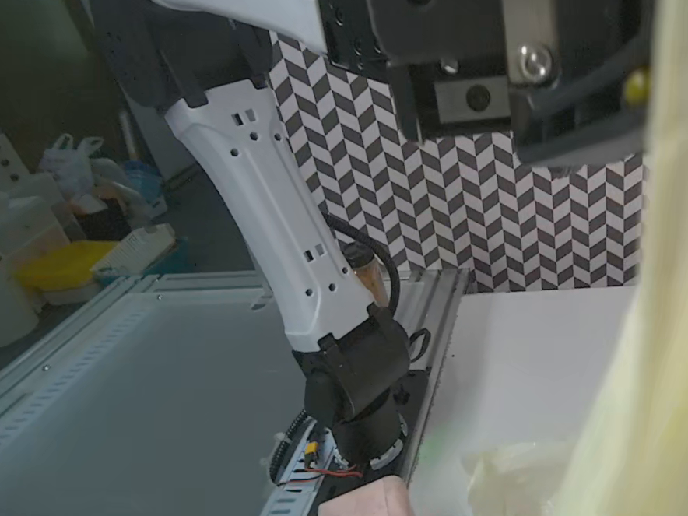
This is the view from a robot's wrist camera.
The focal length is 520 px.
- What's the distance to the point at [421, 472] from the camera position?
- Approximately 503 mm.
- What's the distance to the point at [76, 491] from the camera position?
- Approximately 634 mm.
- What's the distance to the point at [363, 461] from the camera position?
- Approximately 513 mm.
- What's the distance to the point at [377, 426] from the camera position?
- Approximately 499 mm.
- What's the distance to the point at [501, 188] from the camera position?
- Approximately 693 mm.
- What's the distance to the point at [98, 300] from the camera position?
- Approximately 986 mm.
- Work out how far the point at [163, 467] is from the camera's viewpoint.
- 625 mm from the camera.
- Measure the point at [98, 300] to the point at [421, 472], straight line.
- Around 656 mm, point to point.
